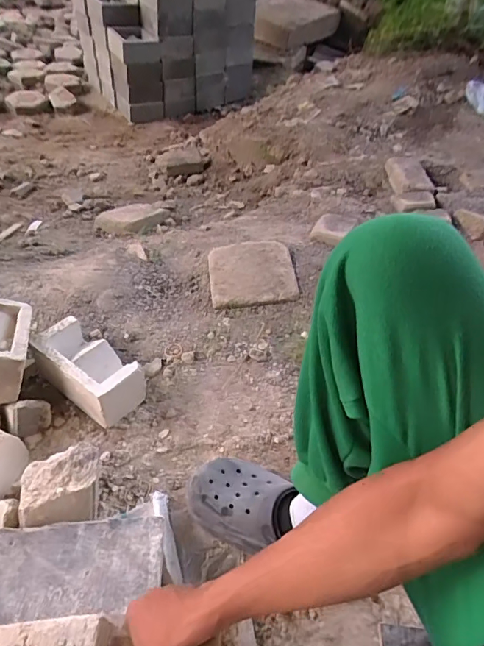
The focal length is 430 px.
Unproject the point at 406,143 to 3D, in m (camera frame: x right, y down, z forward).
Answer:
(0.606, -0.663, 1.590)

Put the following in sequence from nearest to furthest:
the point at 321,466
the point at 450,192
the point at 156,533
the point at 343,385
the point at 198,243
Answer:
the point at 343,385, the point at 321,466, the point at 156,533, the point at 198,243, the point at 450,192

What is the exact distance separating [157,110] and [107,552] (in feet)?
6.719

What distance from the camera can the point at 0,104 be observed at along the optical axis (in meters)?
2.032

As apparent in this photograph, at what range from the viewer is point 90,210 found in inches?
63.96

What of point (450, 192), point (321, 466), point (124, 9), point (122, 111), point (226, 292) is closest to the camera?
point (321, 466)

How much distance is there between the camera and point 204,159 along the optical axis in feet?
6.038

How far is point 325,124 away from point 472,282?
1.496 metres

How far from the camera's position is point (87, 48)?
213.1 centimetres

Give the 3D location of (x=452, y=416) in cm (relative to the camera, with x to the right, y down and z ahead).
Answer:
(17.0, 7.5, 34.9)

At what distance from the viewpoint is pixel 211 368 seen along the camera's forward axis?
2.866 feet

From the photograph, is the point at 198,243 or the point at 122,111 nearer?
the point at 198,243

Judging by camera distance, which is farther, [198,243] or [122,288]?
[198,243]

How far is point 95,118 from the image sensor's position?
2.166 m

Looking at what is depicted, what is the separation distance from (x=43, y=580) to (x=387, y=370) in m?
0.507

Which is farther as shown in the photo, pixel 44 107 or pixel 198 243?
pixel 44 107

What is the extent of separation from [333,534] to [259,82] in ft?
8.821

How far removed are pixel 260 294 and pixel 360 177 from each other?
0.761 metres

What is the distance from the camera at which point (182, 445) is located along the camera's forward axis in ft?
2.516

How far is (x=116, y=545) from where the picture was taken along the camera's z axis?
574 millimetres

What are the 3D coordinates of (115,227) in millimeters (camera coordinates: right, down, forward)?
(-407, -308, 1394)

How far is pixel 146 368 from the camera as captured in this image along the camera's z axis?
86.6 centimetres

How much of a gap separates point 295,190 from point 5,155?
1.301 metres
